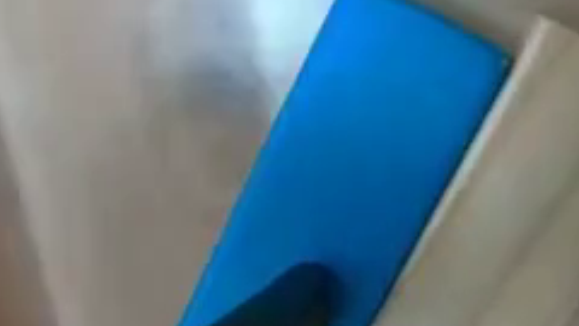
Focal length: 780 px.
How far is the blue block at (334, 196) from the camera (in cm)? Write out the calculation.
Real span ≈ 2.6 cm
Opposite edges: (256, 157), (418, 238)
Apparent span = √((418 − 256)² + (238 − 157)²) = 181 px
Depth = focal length × real span / apparent span = 780 × 2.6 / 181 = 11.2 cm
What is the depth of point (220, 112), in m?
0.125
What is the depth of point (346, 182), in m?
0.112
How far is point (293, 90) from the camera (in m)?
0.111
